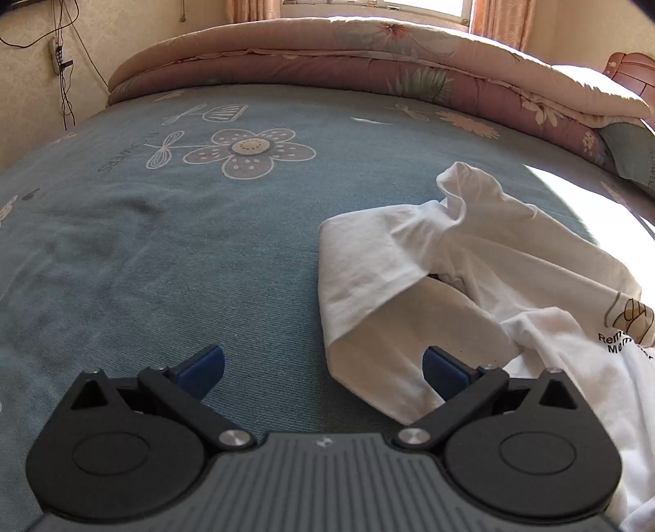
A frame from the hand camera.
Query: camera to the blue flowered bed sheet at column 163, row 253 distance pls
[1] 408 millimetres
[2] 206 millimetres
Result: 2
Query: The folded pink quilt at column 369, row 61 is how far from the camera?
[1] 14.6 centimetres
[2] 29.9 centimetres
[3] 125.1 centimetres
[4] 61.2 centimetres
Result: 4
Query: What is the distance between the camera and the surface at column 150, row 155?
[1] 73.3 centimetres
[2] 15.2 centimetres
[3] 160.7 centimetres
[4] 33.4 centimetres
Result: 4
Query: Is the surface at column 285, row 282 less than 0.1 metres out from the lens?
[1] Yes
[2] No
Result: 2
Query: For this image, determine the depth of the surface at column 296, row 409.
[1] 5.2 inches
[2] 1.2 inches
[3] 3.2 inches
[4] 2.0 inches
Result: 1
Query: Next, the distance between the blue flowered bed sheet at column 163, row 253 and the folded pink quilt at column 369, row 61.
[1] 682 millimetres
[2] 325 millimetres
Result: 1
